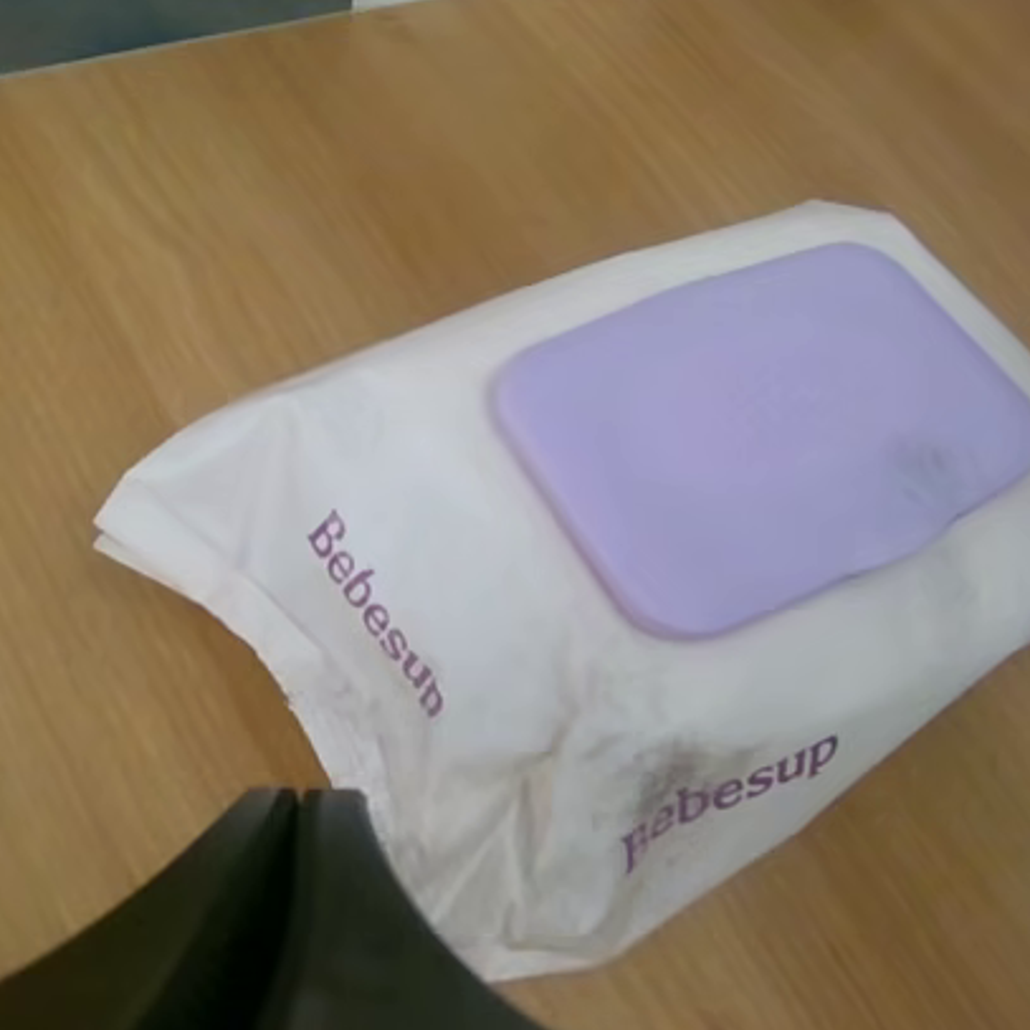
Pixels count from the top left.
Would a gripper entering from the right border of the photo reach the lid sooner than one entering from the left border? Yes.
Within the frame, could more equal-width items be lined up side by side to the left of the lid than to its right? Yes.
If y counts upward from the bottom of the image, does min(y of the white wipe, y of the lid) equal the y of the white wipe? Yes.
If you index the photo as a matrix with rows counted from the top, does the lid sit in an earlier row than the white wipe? Yes.
